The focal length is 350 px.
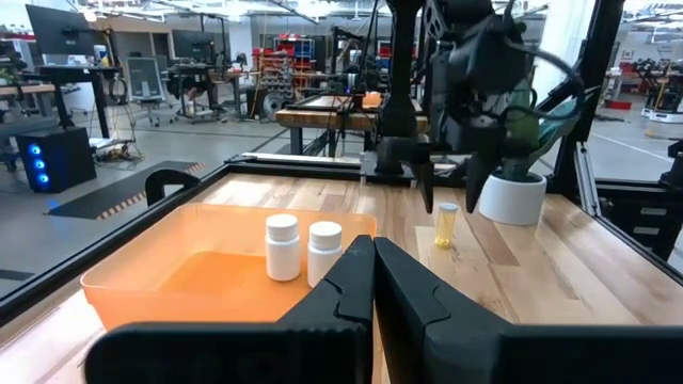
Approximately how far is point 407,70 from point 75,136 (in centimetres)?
378.0

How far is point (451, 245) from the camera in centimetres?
50.7

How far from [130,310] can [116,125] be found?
5446 mm

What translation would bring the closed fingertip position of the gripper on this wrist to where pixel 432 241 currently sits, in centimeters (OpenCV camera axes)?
(12.2, 5.0, 40.7)

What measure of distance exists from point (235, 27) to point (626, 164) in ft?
15.258

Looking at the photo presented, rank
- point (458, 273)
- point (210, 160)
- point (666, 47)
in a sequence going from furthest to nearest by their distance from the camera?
point (666, 47), point (210, 160), point (458, 273)

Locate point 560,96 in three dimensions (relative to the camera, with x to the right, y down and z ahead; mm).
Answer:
(396, -181, 626)

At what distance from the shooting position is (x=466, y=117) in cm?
39.6

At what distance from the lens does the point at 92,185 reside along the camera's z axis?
3.307m

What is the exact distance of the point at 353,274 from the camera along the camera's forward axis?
78 mm

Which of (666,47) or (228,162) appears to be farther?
(666,47)

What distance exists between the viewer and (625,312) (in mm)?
372

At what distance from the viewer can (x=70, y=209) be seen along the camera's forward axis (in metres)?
2.783

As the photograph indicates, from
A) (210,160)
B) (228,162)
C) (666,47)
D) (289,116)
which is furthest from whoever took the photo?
(666,47)

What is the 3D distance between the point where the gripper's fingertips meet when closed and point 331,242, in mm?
269

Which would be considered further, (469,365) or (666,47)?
(666,47)

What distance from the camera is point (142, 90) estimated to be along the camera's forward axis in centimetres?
458.0

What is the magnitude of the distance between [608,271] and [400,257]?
49.3 centimetres

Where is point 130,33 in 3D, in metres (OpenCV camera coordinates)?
(-2.740, -2.077, 4.389)

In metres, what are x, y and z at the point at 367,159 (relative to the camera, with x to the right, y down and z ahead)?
(0.056, -0.086, 0.834)

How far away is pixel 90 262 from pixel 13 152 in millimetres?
4352

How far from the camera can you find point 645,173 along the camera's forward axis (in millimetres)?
2856

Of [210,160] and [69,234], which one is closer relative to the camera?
[69,234]

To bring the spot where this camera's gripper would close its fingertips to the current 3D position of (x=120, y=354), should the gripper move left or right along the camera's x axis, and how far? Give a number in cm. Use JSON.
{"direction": "left", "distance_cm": 3.3}

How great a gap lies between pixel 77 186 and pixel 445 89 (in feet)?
12.817

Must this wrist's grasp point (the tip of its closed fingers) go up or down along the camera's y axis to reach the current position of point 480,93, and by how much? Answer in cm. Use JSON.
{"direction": "up", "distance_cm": 13.2}

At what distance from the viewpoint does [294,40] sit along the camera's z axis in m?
4.199
